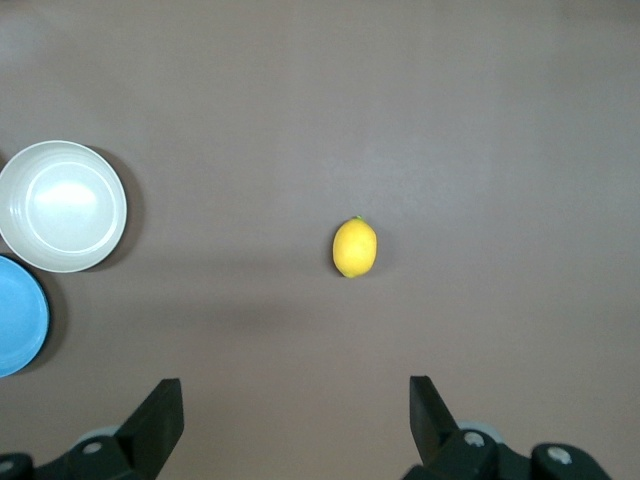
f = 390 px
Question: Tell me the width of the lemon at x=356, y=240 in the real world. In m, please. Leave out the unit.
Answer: 0.062

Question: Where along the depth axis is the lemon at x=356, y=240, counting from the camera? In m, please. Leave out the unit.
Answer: 0.554

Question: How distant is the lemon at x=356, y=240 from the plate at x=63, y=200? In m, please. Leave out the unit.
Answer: 0.452

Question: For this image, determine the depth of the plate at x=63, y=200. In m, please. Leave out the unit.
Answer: 0.590

